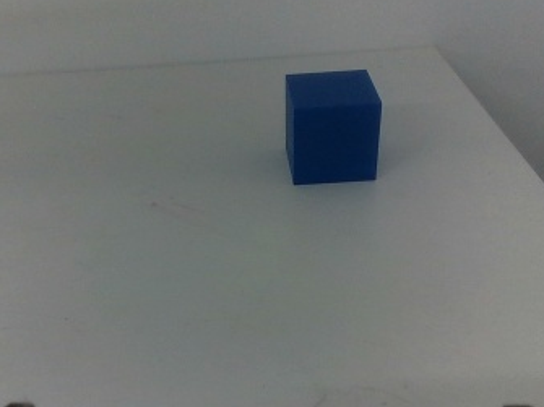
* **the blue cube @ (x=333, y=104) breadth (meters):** 0.054
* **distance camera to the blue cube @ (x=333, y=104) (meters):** 0.421
